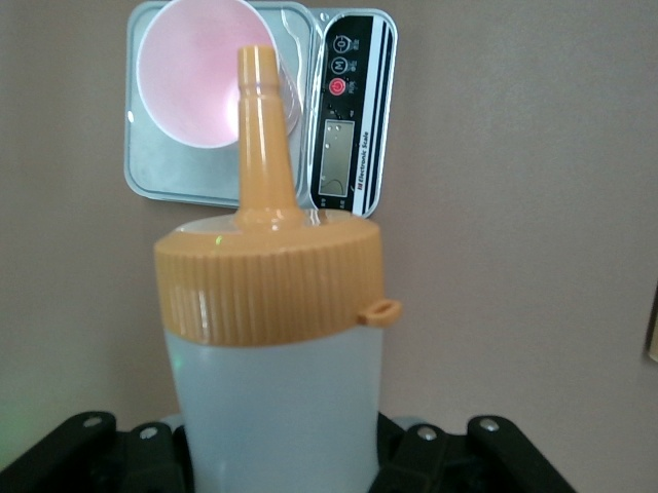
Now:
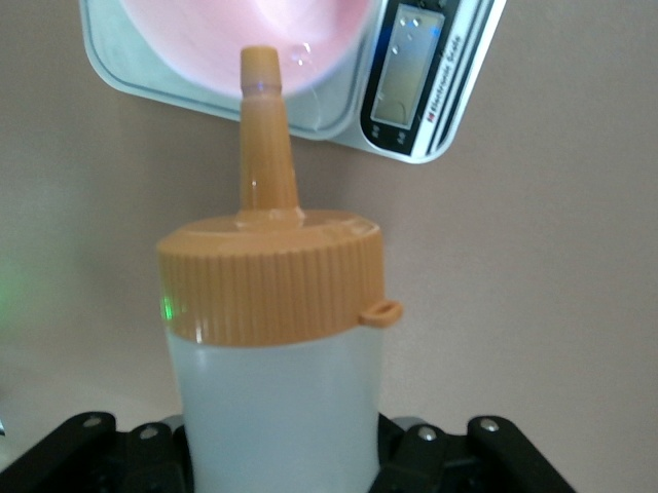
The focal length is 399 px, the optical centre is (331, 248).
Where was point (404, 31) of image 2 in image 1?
[331, 134]
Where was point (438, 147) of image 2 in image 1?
[370, 206]
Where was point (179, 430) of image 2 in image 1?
on the gripper
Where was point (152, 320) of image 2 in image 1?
[154, 414]
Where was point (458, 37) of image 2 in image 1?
[366, 132]
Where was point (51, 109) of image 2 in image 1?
[94, 228]
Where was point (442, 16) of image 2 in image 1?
[353, 122]
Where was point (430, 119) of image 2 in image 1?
[359, 188]
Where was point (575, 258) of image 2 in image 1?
[508, 288]
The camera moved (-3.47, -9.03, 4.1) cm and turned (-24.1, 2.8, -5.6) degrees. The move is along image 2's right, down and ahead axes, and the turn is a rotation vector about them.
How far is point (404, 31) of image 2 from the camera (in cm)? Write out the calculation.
Same point in image 1: (331, 134)
Lens distortion: small
Without the rotation = (331, 134) rotated by (24.1, -2.8, 5.6) degrees = (332, -88)
Shift in y = -88 - 31 = -119 px
Pixels from centre = -88 - 248 = -336 px
Depth = (focal length * move down - pixels from centre * move ahead) / shift = (399 * (-9.03) - (-336) * 4.1) / (-119) = (-3602.97 - (-1377.6)) / (-119) = -2225.37 / (-119) = 18.7 cm
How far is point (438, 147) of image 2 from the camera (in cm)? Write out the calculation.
Same point in image 1: (370, 206)
Lens distortion: small
Without the rotation = (370, 206) rotated by (24.1, -2.8, 5.6) degrees = (368, 21)
Shift in y = 21 - 147 = -126 px
Pixels from centre = 21 - 248 = -227 px
Depth = (focal length * move down - pixels from centre * move ahead) / shift = (399 * (-9.03) - (-227) * 4.1) / (-126) = (-3602.97 - (-930.7)) / (-126) = -2672.27 / (-126) = 21.2 cm
